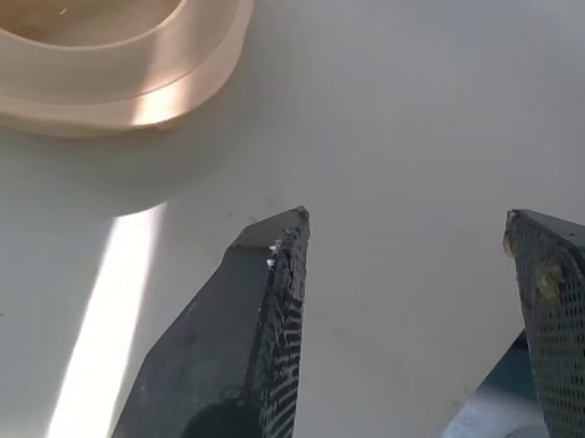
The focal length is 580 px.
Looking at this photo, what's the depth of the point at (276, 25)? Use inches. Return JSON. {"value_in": 9.2}
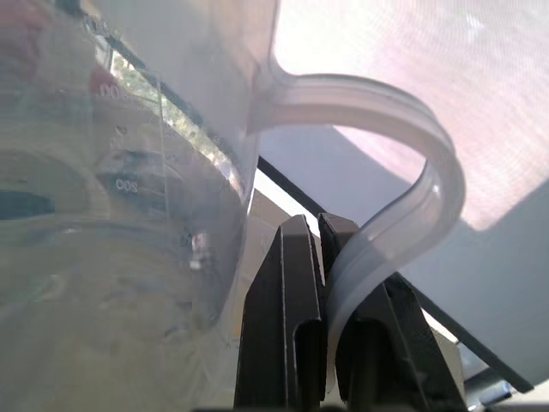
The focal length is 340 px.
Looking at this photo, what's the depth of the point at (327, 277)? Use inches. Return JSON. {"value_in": 2.8}
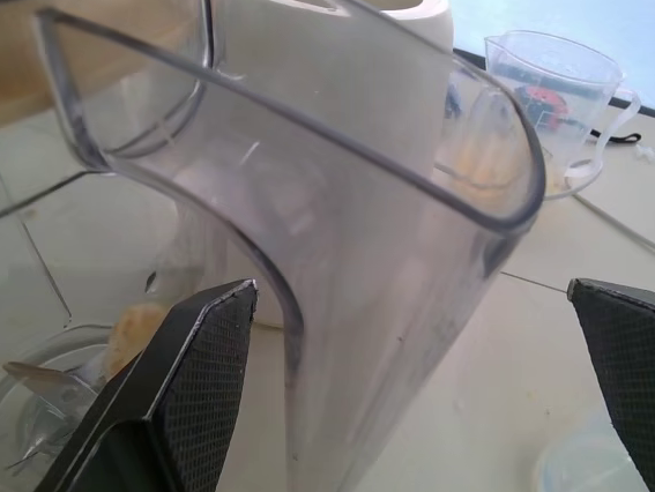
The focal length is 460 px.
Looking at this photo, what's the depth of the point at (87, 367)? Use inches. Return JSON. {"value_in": 7.6}
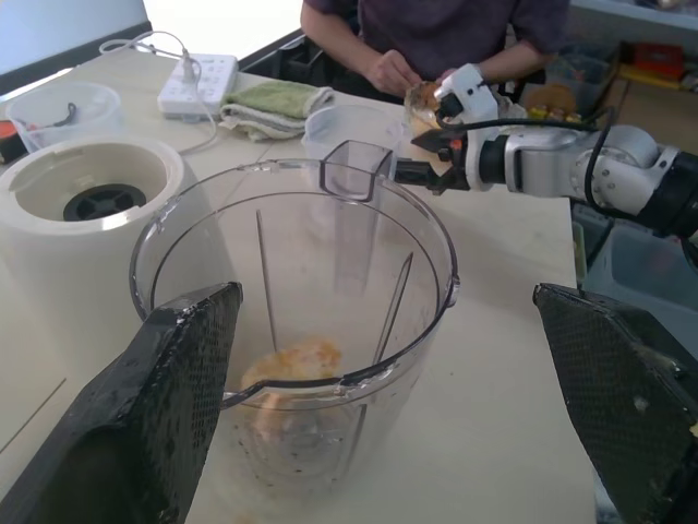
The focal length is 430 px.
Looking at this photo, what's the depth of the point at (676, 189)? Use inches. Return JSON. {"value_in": 12.5}
